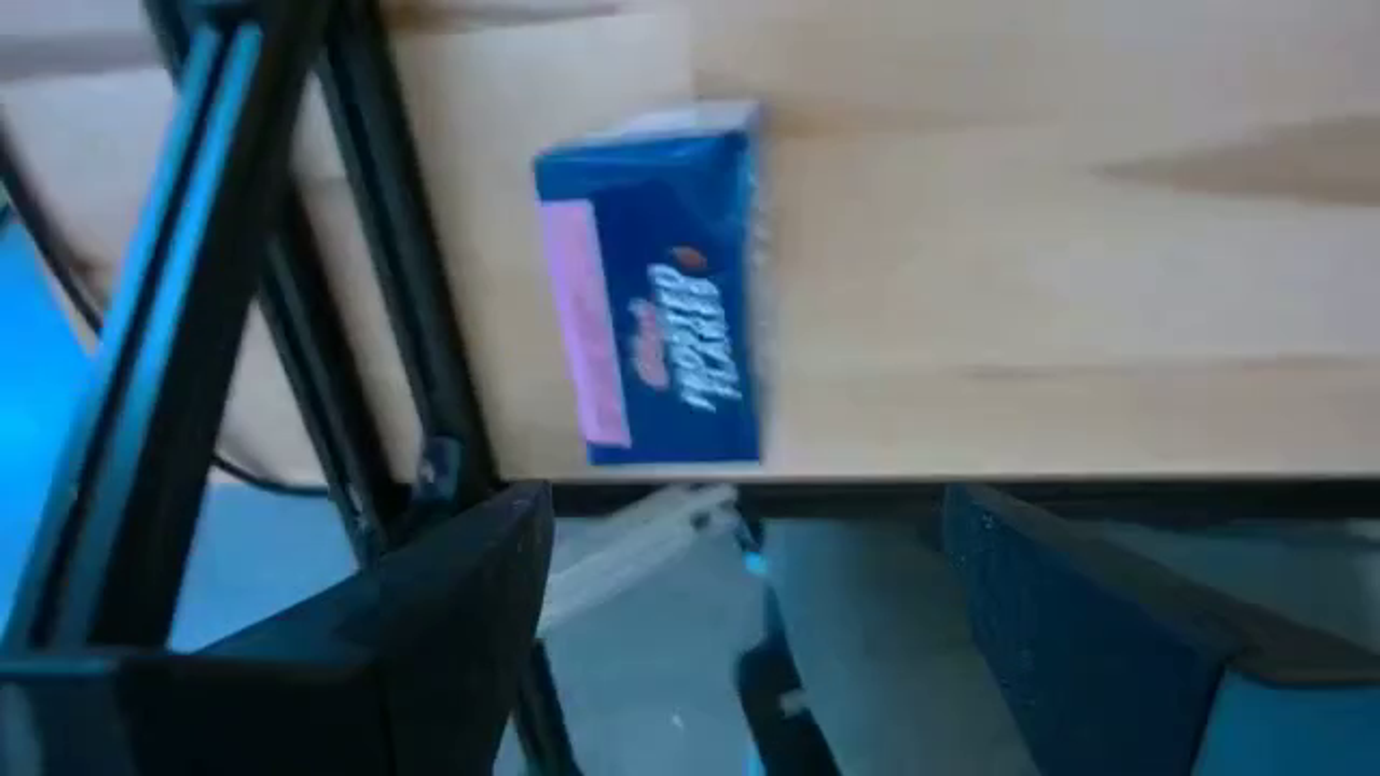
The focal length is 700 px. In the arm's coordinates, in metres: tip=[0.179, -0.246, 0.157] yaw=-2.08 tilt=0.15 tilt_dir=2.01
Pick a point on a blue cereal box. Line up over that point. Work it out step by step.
Blue cereal box: pixel (650, 184)
Where the gripper would land: (761, 383)
Offset right in the picture ≈ -0.023 m
Offset up in the picture ≈ 0.041 m
Picture right, in the arm's axes = (cos(yaw), sin(yaw)) = (cos(-2.08), sin(-2.08)) = (-0.487, -0.873)
Picture up, in the arm's axes = (-sin(yaw), cos(yaw)) = (0.873, -0.487)
Move = offset right × picture right + offset up × picture up = -0.023 × (-0.487, -0.873) + 0.041 × (0.873, -0.487) = (0.047, 0.000) m
Target = tip + move = (0.179, -0.246) + (0.047, 0.000) = (0.226, -0.246) m
Length of the move = √(0.047² + 0.000²) = 0.047 m
Lined up before the move (within 0.02 m)? 0.047 ≥ 0.02, so no
